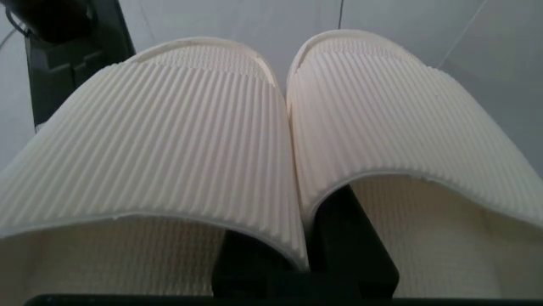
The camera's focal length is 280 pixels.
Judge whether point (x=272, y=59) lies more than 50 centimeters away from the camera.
Yes.
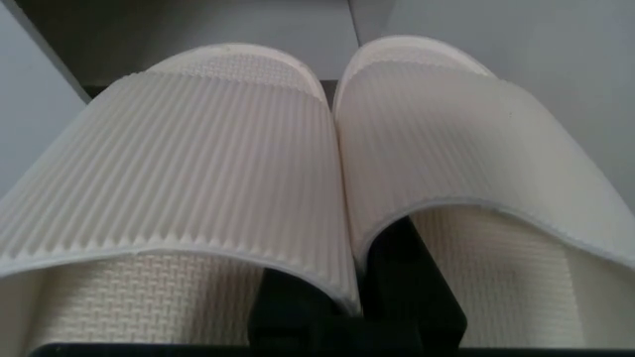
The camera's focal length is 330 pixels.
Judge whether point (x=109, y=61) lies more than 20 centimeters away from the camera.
Yes.
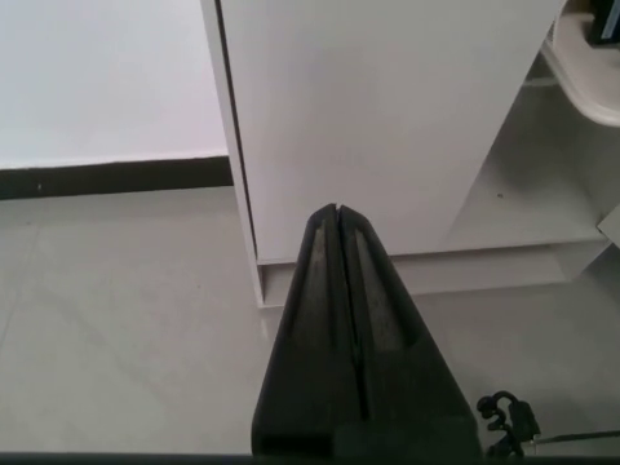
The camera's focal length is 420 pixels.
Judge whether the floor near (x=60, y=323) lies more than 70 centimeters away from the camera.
No.
